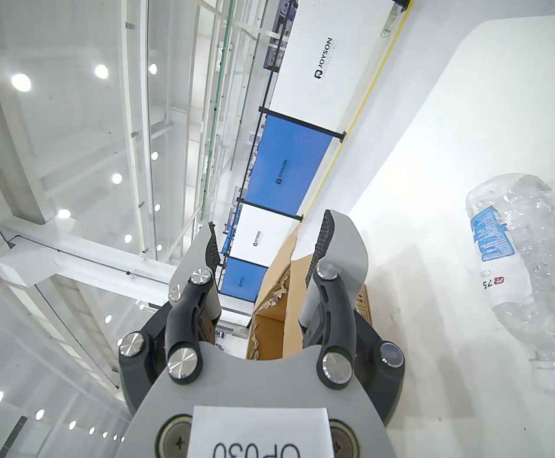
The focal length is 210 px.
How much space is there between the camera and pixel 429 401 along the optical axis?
221 mm

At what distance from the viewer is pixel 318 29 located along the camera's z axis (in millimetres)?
2205

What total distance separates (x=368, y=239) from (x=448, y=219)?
187 mm

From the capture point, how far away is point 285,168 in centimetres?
321.7

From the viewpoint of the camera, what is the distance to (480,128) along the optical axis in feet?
0.831

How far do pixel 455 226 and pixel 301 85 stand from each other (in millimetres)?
2888

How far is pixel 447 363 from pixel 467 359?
2.6cm

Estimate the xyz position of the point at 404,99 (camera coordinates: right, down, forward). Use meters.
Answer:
(1.125, -1.019, 1.606)

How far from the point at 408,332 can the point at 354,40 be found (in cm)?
310.2

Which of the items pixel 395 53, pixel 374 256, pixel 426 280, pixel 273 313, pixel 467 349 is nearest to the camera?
pixel 467 349

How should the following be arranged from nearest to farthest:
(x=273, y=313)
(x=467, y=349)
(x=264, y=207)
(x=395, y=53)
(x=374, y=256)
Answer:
(x=467, y=349), (x=374, y=256), (x=273, y=313), (x=395, y=53), (x=264, y=207)

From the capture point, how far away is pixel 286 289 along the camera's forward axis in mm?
476

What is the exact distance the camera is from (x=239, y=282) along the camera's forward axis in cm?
503.5

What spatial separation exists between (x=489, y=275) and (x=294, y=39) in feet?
9.952

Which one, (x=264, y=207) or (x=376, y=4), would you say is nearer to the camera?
(x=376, y=4)

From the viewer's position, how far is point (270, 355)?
546 millimetres

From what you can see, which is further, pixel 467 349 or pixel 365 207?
pixel 365 207

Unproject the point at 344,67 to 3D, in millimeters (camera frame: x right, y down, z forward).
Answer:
(930, -1900, 2405)

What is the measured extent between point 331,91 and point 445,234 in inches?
114.70

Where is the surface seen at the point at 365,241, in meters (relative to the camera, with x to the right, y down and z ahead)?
(0.218, 0.042, 0.459)

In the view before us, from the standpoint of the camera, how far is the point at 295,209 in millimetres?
3645

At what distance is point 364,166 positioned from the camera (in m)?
1.979

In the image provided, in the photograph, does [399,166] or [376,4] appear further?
[376,4]
